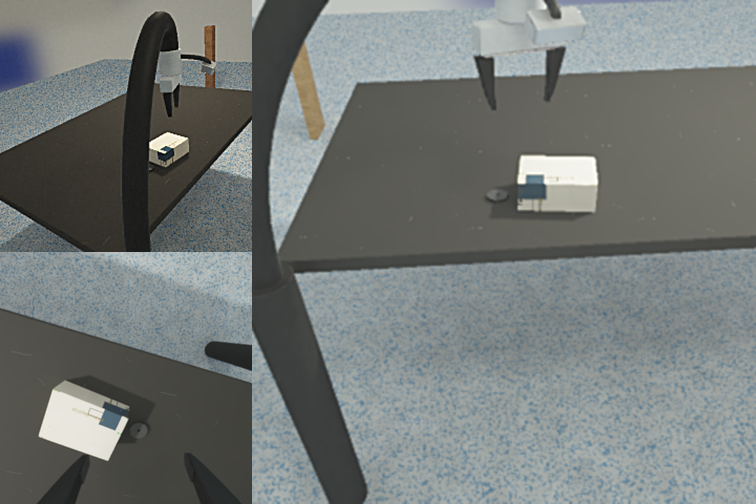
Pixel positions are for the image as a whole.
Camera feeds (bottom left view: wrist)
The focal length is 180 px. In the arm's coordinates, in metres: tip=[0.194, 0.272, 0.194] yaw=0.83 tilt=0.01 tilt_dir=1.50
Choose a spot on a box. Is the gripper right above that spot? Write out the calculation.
Box: at (84, 420)
Spot straight below the gripper: (134, 386)
Error right in the image ≈ -0.096 m
Error up in the image ≈ -0.047 m
Image right, in the arm's axes = (cos(yaw), sin(yaw)) = (cos(0.83), sin(0.83)) = (0.675, 0.738)
Image up, in the arm's axes = (-sin(yaw), cos(yaw)) = (-0.738, 0.675)
Move = error right * image right + error up * image up = -0.096 * (0.675, 0.738) + (-0.047) * (-0.738, 0.675) = (-0.030, -0.103) m
New position = tip + move = (0.194, 0.272) + (-0.030, -0.103) = (0.164, 0.169) m
Length of the move = sqrt((-0.030)^2 + (-0.103)^2) = 0.107 m
Lined up (within 0.02 m)? 0.107 >= 0.02, so no
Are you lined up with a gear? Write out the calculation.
Gear: at (139, 427)
Spot straight below the gripper: (134, 386)
Error right in the image ≈ 0.011 m
Error up in the image ≈ -0.095 m
Image right, in the arm's axes = (cos(yaw), sin(yaw)) = (cos(0.83), sin(0.83)) = (0.675, 0.738)
Image up, in the arm's axes = (-sin(yaw), cos(yaw)) = (-0.738, 0.675)
Move = error right * image right + error up * image up = 0.011 * (0.675, 0.738) + (-0.095) * (-0.738, 0.675) = (0.078, -0.056) m
New position = tip + move = (0.194, 0.272) + (0.078, -0.056) = (0.272, 0.216) m
Length of the move = sqrt(0.078^2 + (-0.056)^2) = 0.096 m
Lined up (within 0.02 m)? 0.096 >= 0.02, so no
